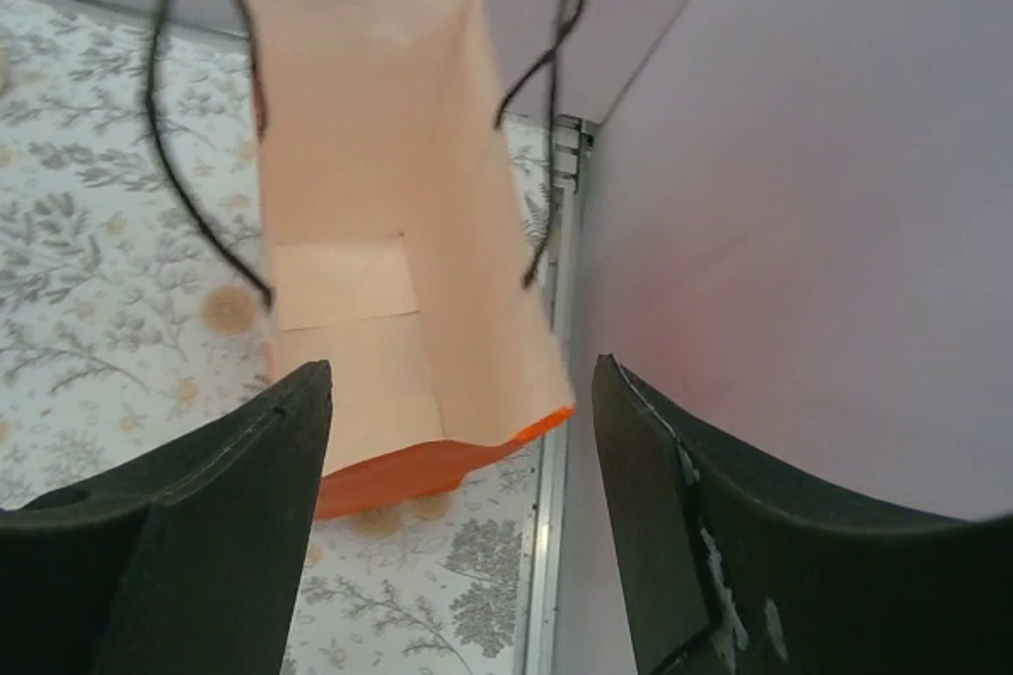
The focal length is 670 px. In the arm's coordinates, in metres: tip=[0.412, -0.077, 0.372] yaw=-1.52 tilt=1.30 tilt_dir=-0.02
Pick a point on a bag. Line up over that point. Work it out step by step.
Bag: at (401, 253)
Where the gripper would land: (391, 459)
Gap right in the image: about 0.033 m
Gap up in the image: about 0.209 m
Image right, in the arm's axes = (cos(yaw), sin(yaw)) = (cos(-1.52), sin(-1.52)) = (0.051, -0.999)
Image up, in the arm's axes = (-sin(yaw), cos(yaw)) = (0.999, 0.051)
Move = gap right * image right + gap up * image up = 0.033 * (0.051, -0.999) + 0.209 * (0.999, 0.051) = (0.210, -0.022) m
Target = tip + move = (0.412, -0.077) + (0.210, -0.022) = (0.622, -0.099) m
Length of the move = sqrt(0.210^2 + (-0.022)^2) = 0.211 m
Lined up before moving (within 0.02 m)? 0.211 >= 0.02, so no
